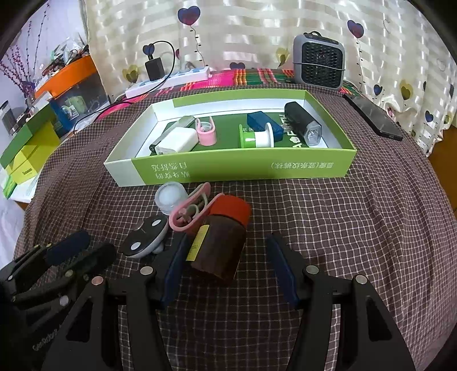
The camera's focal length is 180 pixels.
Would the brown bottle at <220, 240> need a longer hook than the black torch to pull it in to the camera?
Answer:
No
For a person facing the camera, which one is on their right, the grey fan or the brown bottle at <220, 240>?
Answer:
The brown bottle
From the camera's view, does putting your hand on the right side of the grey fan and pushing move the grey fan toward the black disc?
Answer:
Yes
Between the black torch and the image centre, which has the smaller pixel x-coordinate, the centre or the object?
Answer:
The centre
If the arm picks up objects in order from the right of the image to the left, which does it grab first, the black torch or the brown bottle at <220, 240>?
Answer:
The black torch
